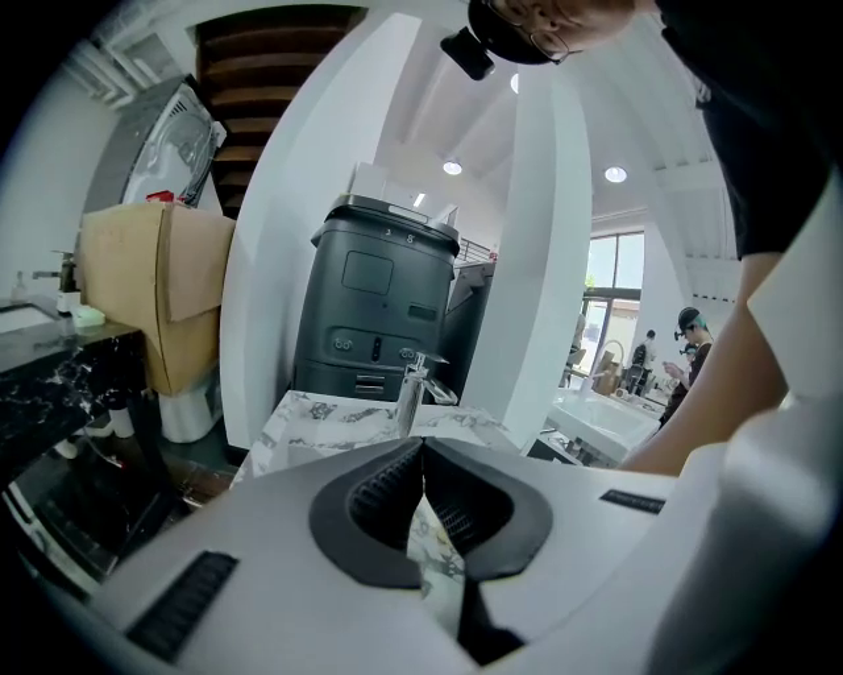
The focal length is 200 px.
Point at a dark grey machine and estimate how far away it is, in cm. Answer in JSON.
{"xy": [376, 317], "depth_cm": 66.3}
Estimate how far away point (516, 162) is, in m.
0.586
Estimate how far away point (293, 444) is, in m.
0.260
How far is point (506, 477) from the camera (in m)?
0.062
